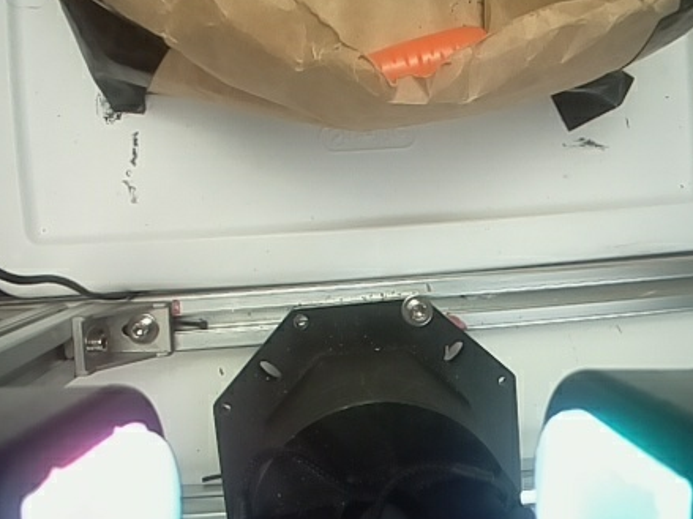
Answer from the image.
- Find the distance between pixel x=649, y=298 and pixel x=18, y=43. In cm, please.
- approx. 36.7 centimetres
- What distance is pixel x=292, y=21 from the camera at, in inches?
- approx. 5.7 inches
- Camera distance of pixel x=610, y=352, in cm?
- approx. 27.8 centimetres
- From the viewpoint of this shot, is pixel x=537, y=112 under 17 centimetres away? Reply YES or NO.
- NO
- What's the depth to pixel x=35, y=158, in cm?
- approx. 26.8 centimetres
